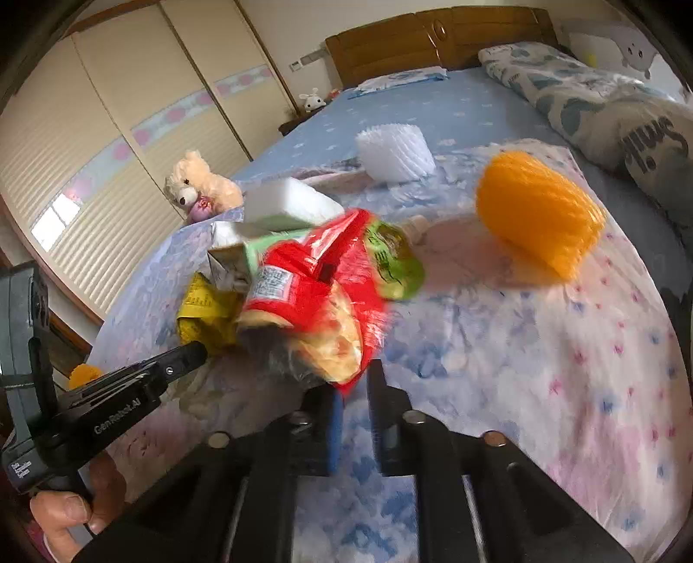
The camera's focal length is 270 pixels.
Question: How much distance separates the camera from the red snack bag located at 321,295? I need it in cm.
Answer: 9.5 centimeters.

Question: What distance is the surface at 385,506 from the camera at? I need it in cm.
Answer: 9.0 centimeters.

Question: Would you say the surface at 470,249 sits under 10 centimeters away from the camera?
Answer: Nope.

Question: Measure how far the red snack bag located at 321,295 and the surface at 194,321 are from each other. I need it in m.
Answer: 0.119 meters.

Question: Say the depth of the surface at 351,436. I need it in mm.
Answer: 119 millimeters.

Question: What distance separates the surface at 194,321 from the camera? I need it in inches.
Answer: 6.3 inches.

